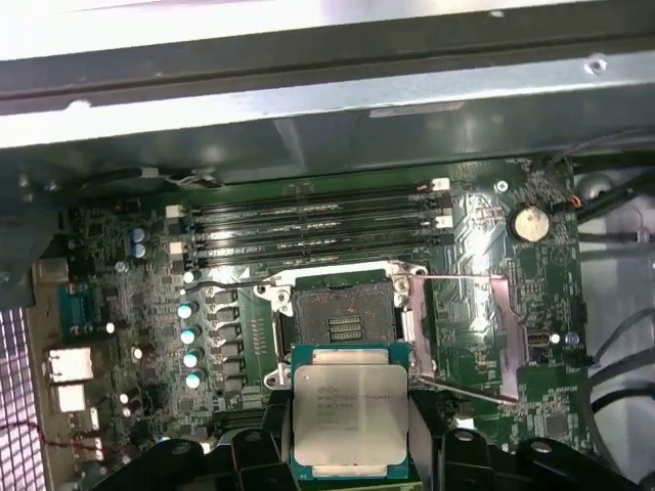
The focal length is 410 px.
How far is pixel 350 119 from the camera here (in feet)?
0.443

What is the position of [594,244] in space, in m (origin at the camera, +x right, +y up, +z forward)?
(0.171, 0.004, 0.257)

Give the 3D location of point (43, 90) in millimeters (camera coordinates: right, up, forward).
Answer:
(-63, 36, 90)

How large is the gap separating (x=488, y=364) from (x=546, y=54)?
0.198 m

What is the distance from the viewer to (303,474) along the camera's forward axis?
14.9 cm

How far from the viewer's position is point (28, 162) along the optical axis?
6.00 inches

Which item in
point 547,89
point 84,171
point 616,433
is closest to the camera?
point 547,89

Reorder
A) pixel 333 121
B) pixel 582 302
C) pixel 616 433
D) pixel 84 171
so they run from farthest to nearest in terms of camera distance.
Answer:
pixel 616 433 → pixel 582 302 → pixel 84 171 → pixel 333 121

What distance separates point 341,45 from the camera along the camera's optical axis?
0.291 feet

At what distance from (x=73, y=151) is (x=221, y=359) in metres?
0.144

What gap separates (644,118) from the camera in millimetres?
174

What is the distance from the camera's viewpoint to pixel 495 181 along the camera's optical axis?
0.789 ft

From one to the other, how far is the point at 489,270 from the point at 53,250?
0.251 meters

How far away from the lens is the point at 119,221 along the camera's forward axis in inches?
9.59

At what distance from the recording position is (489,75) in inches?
3.55

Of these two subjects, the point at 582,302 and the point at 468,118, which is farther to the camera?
the point at 582,302

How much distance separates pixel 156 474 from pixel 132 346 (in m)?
0.168

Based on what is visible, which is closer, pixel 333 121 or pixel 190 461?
pixel 190 461

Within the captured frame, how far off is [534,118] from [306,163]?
104mm

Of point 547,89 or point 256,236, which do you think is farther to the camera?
point 256,236

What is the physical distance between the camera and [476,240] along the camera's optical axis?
0.794ft

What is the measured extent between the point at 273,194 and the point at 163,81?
15.1cm

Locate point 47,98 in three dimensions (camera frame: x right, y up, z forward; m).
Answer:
(-0.063, 0.035, 0.091)
